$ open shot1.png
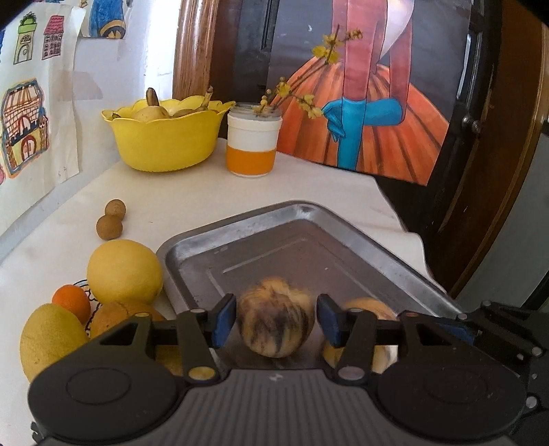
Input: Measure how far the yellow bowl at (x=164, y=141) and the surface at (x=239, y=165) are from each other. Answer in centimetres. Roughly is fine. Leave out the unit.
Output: 12
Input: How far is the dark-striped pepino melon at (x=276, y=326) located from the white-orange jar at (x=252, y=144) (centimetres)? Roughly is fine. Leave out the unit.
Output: 28
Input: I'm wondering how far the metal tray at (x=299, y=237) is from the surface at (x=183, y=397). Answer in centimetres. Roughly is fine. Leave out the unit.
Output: 23
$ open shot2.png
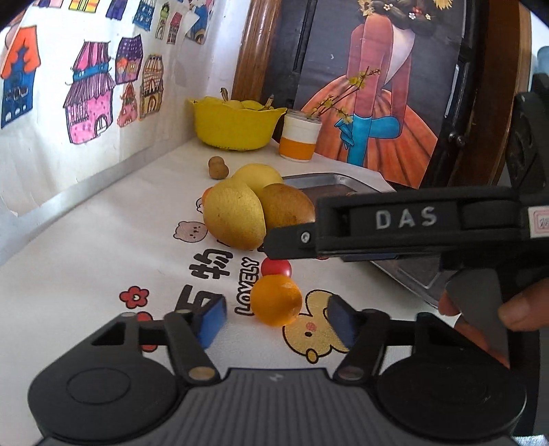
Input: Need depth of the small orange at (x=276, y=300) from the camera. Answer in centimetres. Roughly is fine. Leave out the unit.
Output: 15
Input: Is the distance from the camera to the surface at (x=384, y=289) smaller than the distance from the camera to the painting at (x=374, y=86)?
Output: yes
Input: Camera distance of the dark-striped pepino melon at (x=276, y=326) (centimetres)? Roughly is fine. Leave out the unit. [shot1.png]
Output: 13
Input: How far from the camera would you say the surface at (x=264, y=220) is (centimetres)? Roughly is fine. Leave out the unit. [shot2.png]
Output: 24
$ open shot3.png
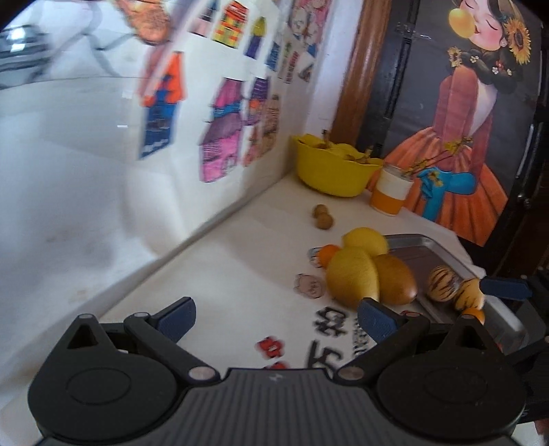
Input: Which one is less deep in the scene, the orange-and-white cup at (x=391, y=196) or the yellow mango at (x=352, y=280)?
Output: yellow mango
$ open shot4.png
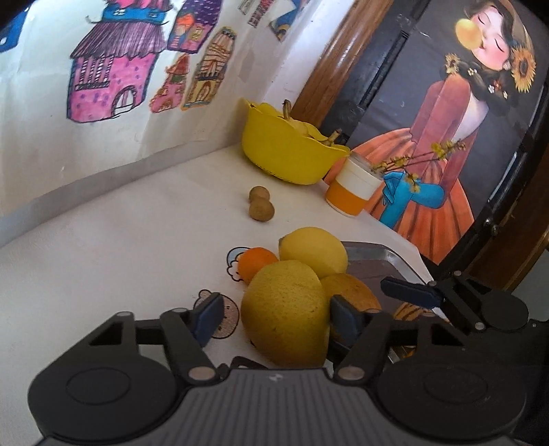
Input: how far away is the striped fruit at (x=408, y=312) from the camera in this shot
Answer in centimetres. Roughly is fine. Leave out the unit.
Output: 21
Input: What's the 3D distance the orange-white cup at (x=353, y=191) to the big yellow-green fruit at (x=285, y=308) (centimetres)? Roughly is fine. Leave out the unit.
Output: 35
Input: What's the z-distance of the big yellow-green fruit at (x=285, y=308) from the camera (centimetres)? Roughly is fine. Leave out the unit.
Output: 13
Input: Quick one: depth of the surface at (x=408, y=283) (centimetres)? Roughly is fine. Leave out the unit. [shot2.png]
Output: 22
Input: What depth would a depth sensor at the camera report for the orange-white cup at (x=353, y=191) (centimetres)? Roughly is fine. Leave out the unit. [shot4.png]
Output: 43
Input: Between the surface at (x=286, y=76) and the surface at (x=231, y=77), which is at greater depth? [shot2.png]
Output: surface at (x=286, y=76)
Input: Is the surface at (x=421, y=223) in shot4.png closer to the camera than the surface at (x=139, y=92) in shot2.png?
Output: no
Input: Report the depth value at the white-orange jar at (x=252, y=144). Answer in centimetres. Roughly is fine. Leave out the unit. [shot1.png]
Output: 35
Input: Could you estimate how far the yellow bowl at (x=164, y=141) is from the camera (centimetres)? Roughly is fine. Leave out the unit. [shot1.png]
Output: 30
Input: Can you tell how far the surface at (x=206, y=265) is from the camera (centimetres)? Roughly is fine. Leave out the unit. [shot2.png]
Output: 20
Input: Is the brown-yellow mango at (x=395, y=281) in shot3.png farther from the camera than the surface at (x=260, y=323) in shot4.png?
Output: yes
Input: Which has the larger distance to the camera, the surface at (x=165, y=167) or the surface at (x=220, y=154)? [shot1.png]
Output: surface at (x=220, y=154)
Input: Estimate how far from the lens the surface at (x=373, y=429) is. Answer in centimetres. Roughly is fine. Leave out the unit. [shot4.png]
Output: 4
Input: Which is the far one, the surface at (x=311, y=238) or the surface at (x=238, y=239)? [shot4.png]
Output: surface at (x=238, y=239)
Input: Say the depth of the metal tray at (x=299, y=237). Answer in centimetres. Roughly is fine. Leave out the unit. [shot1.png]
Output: 27
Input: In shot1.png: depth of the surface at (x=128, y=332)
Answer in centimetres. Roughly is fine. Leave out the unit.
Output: 8
